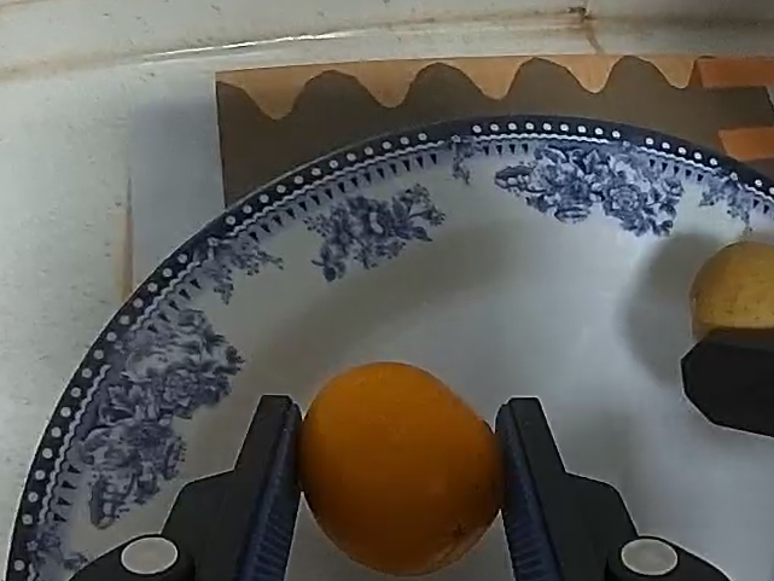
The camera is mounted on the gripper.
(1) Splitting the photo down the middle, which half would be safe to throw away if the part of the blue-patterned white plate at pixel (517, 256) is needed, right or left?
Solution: Left
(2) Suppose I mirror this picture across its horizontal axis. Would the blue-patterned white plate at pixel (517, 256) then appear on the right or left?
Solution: Right
